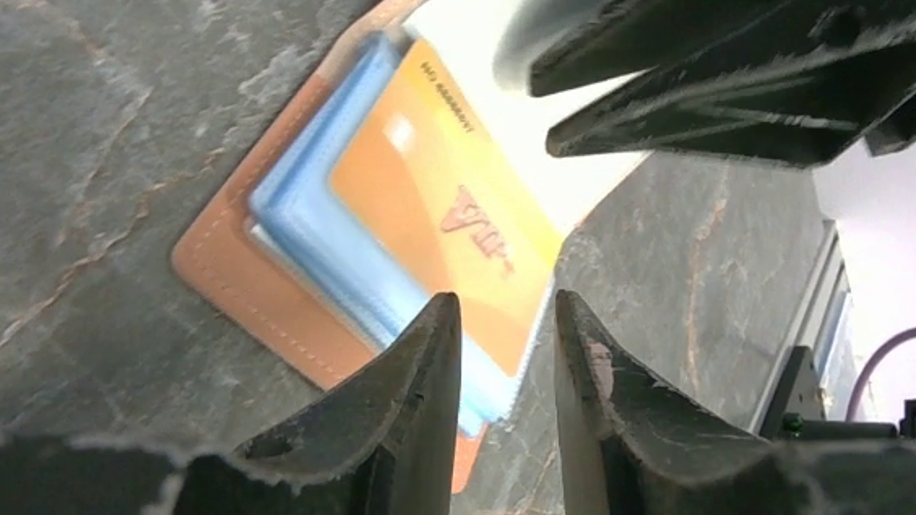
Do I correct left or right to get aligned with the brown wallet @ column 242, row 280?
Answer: left
